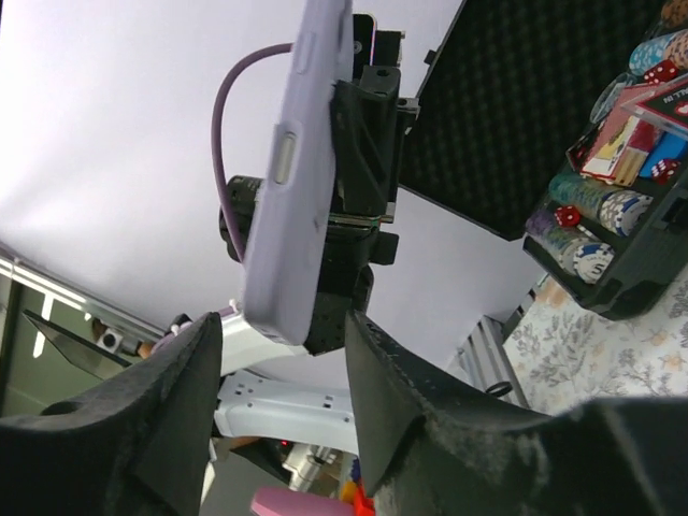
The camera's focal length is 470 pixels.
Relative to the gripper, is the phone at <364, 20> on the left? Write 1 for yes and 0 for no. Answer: 0
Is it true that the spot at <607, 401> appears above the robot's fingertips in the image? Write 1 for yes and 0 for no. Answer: 0
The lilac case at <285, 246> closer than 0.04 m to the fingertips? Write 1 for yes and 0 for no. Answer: 1
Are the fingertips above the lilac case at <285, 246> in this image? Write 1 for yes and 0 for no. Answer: 0
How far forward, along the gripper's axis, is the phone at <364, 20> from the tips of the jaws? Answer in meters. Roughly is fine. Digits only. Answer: 0.23
